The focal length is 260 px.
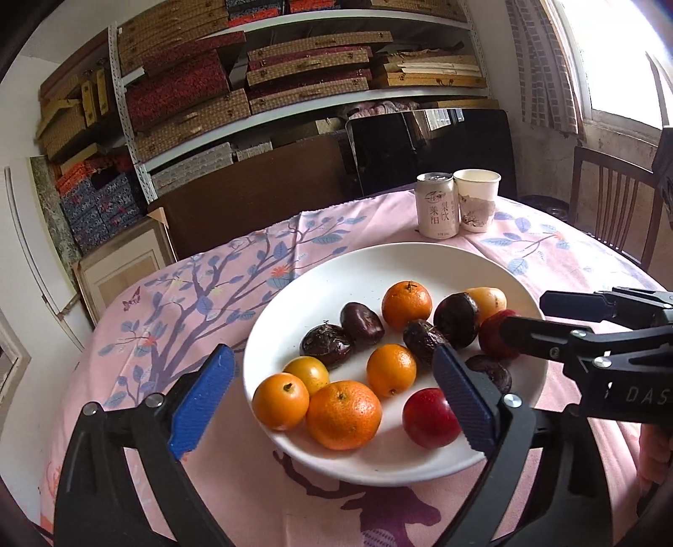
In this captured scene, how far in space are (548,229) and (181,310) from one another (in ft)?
1.877

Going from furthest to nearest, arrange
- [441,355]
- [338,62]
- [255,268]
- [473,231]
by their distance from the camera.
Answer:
[338,62], [255,268], [473,231], [441,355]

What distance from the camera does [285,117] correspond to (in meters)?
1.038

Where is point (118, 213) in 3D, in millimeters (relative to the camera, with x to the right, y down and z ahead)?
(-1070, -314, 932)

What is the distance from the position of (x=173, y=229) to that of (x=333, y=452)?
1.153 meters

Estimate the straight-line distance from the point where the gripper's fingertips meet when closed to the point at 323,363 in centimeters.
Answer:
7.4

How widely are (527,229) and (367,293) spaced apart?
0.888 feet

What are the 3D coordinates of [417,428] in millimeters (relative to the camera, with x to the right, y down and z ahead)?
(47, 86, 123)

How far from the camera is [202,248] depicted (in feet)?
3.447

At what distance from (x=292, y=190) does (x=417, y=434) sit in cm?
106.6

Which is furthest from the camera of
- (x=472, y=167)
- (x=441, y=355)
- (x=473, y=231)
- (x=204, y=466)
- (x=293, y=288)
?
(x=472, y=167)

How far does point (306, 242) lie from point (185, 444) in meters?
0.394

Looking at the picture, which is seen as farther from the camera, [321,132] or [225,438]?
[321,132]

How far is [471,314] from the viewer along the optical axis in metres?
0.173

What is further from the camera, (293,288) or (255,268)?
(255,268)

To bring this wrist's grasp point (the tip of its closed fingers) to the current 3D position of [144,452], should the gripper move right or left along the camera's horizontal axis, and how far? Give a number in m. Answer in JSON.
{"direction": "left", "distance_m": 0.049}

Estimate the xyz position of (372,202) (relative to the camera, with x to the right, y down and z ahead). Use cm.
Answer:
(8.4, -15.6, 52.6)

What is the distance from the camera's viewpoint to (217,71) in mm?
686

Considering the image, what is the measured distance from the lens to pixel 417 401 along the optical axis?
0.131 metres

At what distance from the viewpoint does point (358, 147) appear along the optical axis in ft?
3.173

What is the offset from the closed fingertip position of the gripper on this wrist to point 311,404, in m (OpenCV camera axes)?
(-0.012, 0.043, 0.012)

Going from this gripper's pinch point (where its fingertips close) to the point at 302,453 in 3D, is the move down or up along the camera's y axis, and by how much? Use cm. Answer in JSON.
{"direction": "down", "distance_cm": 6.8}

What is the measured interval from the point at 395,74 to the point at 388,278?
43.64 inches

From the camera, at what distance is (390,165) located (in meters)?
1.025

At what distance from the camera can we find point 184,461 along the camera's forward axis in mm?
151

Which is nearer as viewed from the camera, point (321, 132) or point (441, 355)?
point (441, 355)

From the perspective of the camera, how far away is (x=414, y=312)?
0.207 meters
